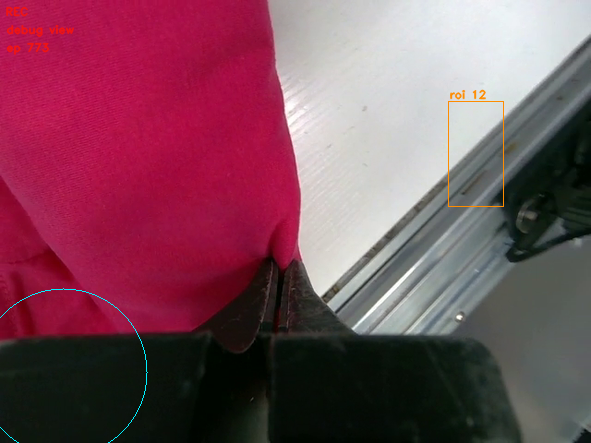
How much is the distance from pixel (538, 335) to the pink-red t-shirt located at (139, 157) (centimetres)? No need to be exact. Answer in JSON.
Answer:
{"value_cm": 42}
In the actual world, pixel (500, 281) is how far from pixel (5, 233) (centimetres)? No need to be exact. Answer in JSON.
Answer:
{"value_cm": 34}
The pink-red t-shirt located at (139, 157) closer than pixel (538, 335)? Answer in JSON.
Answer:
{"value": true}
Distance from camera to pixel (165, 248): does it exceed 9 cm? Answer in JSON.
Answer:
{"value": true}
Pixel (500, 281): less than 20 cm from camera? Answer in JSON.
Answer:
{"value": false}
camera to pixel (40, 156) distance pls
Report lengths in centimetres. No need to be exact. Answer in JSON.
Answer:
{"value_cm": 12}
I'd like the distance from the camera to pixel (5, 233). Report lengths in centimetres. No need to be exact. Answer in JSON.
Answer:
{"value_cm": 14}
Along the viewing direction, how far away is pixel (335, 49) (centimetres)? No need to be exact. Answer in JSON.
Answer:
{"value_cm": 18}
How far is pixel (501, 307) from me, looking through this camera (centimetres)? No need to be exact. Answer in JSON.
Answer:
{"value_cm": 33}
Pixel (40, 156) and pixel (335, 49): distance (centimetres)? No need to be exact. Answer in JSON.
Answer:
{"value_cm": 14}
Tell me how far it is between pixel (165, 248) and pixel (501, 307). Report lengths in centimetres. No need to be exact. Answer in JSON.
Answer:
{"value_cm": 31}
